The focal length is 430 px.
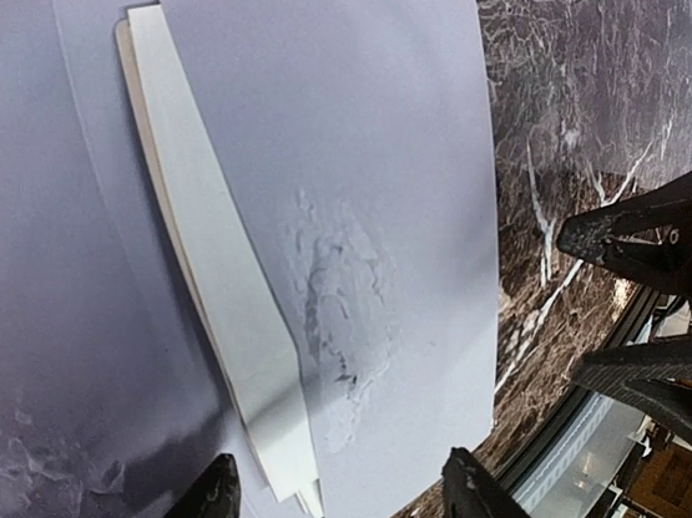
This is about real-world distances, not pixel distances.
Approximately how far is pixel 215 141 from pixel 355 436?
9.8 centimetres

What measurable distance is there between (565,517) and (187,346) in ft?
1.786

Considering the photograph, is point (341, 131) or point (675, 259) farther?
point (675, 259)

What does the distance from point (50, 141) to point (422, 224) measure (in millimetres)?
93

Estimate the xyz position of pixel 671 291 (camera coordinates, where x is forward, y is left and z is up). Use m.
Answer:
(0.142, -0.135, -0.015)

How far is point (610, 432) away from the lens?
0.393 m

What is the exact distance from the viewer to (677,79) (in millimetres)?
271

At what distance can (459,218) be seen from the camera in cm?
12.8

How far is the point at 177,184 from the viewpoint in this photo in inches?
3.00

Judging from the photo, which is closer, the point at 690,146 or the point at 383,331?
the point at 383,331

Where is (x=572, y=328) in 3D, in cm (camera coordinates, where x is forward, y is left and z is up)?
(22.1, -13.1, -4.0)

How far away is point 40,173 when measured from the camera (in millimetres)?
64

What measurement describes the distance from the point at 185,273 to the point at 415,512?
163 mm

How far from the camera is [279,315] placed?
0.096 m

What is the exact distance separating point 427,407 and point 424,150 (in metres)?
0.092

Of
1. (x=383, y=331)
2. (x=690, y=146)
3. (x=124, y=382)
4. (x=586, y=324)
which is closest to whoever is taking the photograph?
(x=124, y=382)

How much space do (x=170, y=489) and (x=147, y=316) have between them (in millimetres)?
52

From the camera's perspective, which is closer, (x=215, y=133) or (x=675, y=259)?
(x=215, y=133)

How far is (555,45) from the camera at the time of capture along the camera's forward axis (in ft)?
0.473

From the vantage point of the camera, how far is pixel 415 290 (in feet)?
0.406

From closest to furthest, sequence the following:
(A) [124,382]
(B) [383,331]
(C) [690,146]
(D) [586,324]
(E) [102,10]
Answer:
1. (E) [102,10]
2. (A) [124,382]
3. (B) [383,331]
4. (D) [586,324]
5. (C) [690,146]

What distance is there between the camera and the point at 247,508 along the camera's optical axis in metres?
0.111

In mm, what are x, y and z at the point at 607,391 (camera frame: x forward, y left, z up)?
(109, -79, -41)
